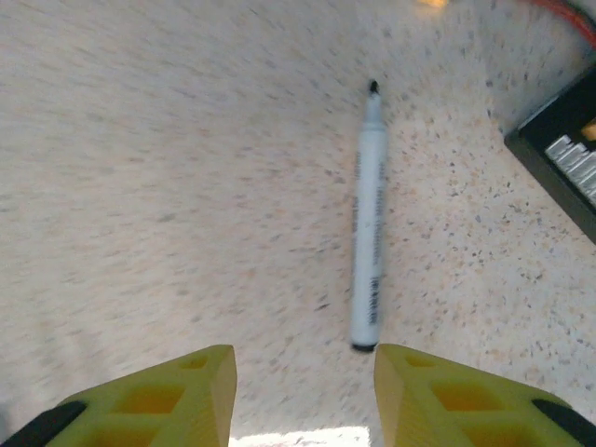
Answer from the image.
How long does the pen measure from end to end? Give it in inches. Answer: Somewhere around 5.6 in.
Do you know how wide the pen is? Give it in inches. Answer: 0.6 in, roughly.
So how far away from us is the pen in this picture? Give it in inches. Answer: Depth: 7.2 in.
